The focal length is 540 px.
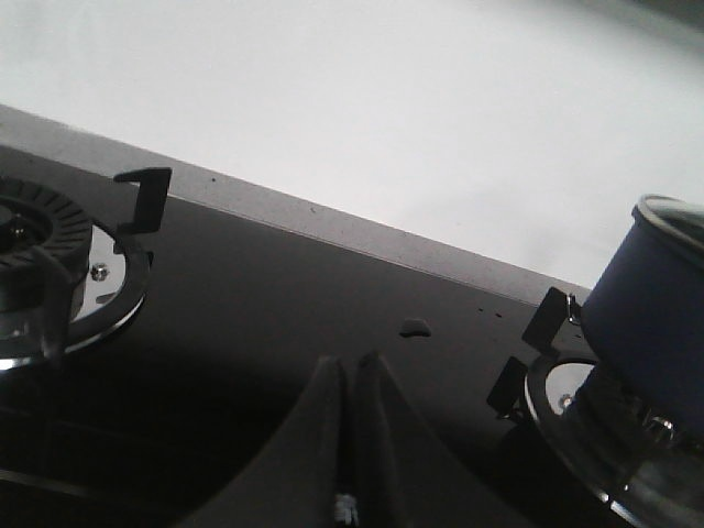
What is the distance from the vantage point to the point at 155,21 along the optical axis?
1.582ft

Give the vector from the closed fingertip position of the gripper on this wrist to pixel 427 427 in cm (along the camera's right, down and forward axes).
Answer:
(1.2, -0.4, -3.1)

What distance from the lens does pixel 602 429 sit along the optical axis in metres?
0.332

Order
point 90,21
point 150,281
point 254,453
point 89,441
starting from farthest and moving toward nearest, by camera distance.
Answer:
point 90,21
point 150,281
point 254,453
point 89,441

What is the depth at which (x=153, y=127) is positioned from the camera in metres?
0.522

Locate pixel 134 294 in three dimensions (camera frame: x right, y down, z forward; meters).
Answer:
(-0.126, 0.030, 0.314)

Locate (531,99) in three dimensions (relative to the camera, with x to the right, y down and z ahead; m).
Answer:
(0.171, -0.136, 0.522)

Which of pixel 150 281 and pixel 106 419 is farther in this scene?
pixel 150 281

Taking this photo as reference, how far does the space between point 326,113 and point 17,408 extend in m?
0.365

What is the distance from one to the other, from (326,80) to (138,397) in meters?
0.342

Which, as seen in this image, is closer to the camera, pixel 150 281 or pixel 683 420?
pixel 683 420

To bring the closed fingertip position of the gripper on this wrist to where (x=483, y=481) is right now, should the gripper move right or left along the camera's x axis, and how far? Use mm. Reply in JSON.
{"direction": "right", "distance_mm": 69}

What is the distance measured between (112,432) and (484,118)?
422 mm

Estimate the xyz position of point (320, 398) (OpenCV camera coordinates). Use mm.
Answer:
(-5, 26, 91)

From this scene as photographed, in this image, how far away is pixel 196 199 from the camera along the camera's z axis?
1.555ft

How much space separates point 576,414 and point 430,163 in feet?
0.917

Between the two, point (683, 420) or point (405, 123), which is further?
point (405, 123)

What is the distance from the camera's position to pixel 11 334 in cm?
25.7

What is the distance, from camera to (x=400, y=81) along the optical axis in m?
0.510

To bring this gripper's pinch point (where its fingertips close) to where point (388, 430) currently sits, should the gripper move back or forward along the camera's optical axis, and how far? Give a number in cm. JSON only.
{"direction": "back", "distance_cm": 3.4}

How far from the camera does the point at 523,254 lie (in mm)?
593

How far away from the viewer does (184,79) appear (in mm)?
504

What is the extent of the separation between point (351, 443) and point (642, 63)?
53.0cm

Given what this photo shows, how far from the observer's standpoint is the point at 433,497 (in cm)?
6.6

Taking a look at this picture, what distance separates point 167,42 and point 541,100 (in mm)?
351

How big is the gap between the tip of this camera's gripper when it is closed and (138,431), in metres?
0.169

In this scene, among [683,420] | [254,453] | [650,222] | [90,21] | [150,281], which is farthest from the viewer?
[90,21]
